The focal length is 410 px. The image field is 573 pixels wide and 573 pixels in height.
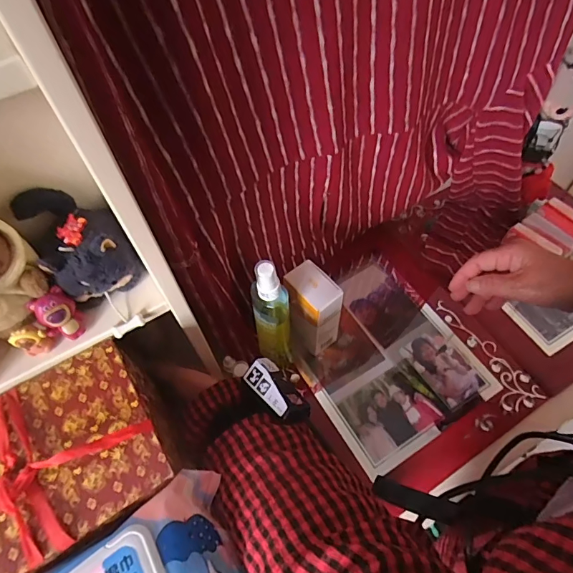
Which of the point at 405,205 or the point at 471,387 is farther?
the point at 405,205

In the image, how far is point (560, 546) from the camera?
0.537ft

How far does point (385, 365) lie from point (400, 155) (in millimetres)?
274

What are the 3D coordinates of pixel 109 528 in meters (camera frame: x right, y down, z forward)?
(-0.122, 0.167, 0.284)

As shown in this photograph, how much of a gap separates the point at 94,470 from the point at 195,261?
0.643 ft

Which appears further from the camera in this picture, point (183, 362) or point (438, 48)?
point (183, 362)

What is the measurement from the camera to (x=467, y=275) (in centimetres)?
42.7

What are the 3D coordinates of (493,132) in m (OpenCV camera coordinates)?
(0.259, -0.192, 0.516)

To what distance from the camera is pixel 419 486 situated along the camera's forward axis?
0.464 m

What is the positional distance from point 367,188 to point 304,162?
0.449ft

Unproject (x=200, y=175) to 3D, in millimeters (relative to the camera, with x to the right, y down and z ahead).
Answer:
(-79, -103, 380)

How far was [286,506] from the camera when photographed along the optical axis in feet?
0.904

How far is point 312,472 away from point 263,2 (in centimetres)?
34.6

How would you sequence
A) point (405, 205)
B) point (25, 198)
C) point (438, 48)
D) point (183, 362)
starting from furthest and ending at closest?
point (405, 205), point (183, 362), point (438, 48), point (25, 198)

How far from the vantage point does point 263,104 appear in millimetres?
376

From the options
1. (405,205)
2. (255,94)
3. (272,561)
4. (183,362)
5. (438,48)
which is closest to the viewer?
(272,561)

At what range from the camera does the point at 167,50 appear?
28.4 cm

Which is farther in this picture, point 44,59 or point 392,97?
point 392,97

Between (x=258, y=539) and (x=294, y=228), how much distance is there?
1.206ft

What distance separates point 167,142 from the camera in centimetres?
34.2

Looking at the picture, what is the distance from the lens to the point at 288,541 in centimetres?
25.7

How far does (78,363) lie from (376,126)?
1.278 feet

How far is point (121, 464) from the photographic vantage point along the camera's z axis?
0.999 ft
